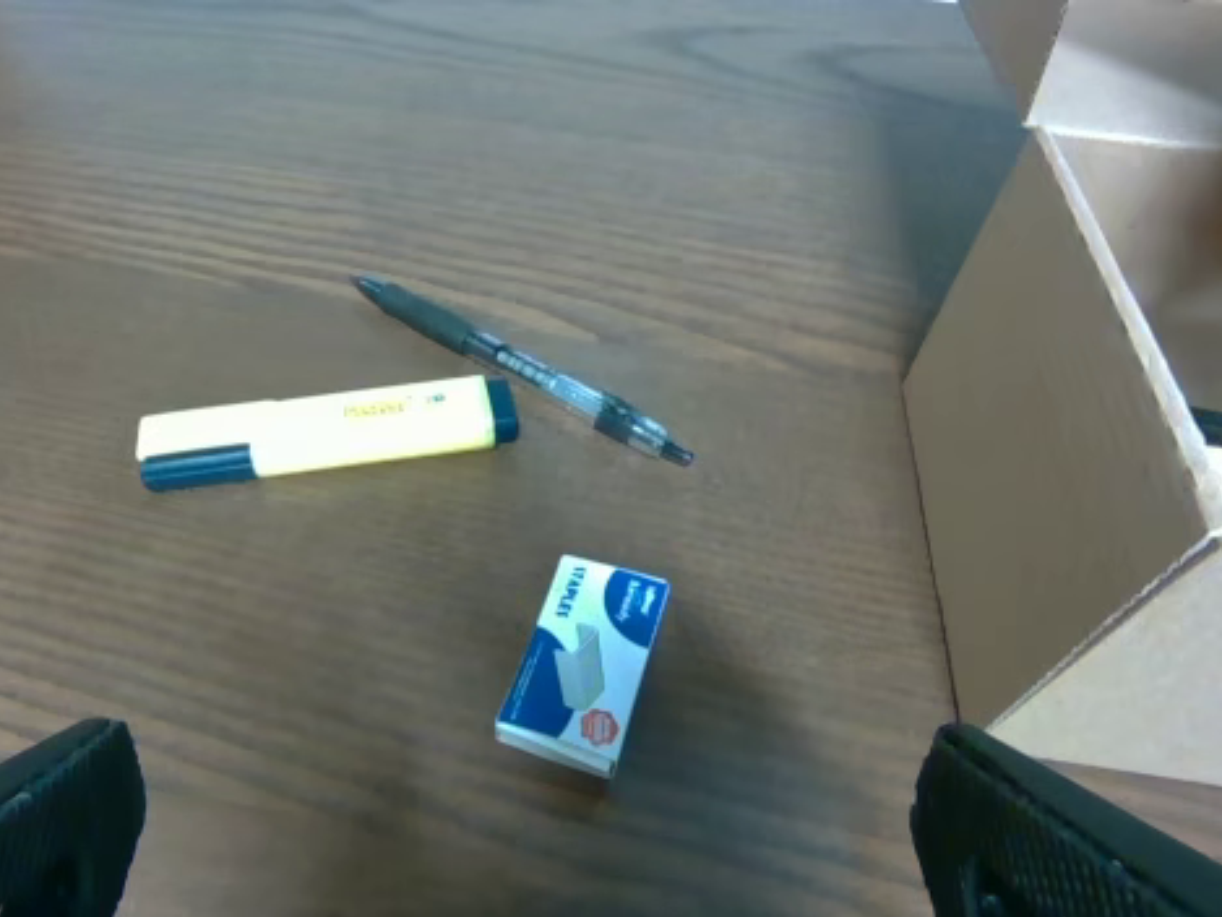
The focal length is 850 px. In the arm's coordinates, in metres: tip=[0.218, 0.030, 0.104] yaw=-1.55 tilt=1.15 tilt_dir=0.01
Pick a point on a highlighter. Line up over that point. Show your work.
Highlighter: at (264, 438)
Where the gripper would land: below the picture
Gap right in the picture: about -0.075 m
Gap up in the picture: about 0.137 m
Picture right, in the arm's axes = (cos(yaw), sin(yaw)) = (cos(-1.55), sin(-1.55)) = (0.021, -1.000)
Picture up, in the arm's axes = (-sin(yaw), cos(yaw)) = (1.000, 0.021)
Move = gap right * picture right + gap up * picture up = -0.075 * (0.021, -1.000) + 0.137 * (1.000, 0.021) = (0.135, 0.078) m
Target = tip + move = (0.218, 0.030) + (0.135, 0.078) = (0.353, 0.108) m
Length of the move = sqrt(0.135^2 + 0.078^2) = 0.156 m
Already lined up (within 0.02 m)? 0.156 >= 0.02, so no
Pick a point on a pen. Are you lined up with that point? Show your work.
Pen: at (616, 418)
Where the gripper would land: below the picture
Gap right in the picture: about 0.034 m
Gap up in the picture: about 0.156 m
Picture right, in the arm's axes = (cos(yaw), sin(yaw)) = (cos(-1.55), sin(-1.55)) = (0.021, -1.000)
Picture up, in the arm's axes = (-sin(yaw), cos(yaw)) = (1.000, 0.021)
Move = gap right * picture right + gap up * picture up = 0.034 * (0.021, -1.000) + 0.156 * (1.000, 0.021) = (0.157, -0.031) m
Target = tip + move = (0.218, 0.030) + (0.157, -0.031) = (0.375, -0.001) m
Length of the move = sqrt(0.157^2 + (-0.031)^2) = 0.160 m
Lined up (within 0.02 m)? 0.160 >= 0.02, so no
